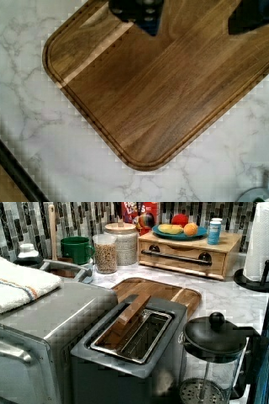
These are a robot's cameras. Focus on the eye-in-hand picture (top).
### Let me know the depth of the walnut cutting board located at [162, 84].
roughly 451 mm

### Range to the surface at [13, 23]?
roughly 504 mm

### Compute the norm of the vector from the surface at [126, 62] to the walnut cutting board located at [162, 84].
roughly 75 mm

